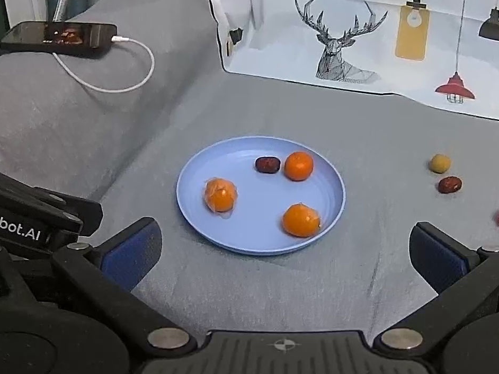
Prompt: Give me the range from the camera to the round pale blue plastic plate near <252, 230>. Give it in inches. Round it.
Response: 17 inches

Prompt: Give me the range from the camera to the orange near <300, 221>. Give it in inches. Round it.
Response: 17 inches

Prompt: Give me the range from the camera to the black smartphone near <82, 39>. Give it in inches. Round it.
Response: 18 inches

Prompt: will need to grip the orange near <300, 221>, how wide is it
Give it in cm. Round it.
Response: 4 centimetres

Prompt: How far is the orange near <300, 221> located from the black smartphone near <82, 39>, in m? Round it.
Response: 0.35 metres

